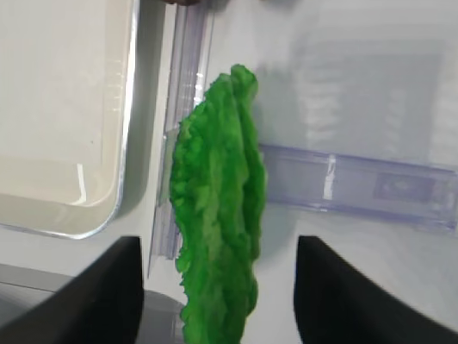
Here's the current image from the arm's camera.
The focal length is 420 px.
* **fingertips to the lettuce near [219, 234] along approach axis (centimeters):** 3.9
